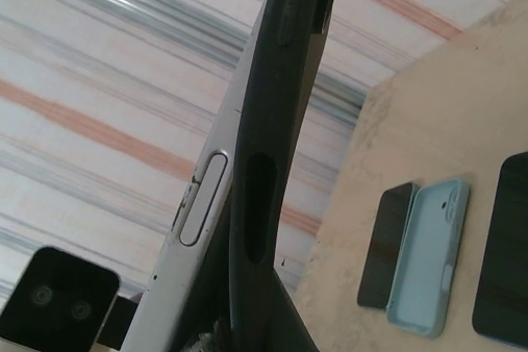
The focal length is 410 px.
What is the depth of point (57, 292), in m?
0.180
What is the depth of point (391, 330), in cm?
40.9
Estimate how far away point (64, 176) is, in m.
0.715
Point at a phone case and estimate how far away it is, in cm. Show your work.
Position in the image: (429, 249)
Endpoints: (413, 331), (440, 182)
Apparent size = sqrt((440 - 413)**2 + (331 - 182)**2) = 151 px
Physical size ~ 15.1 cm
Distance from the camera = focal length * physical size / apparent size = 410 * 15.1 / 151 = 41.0 cm
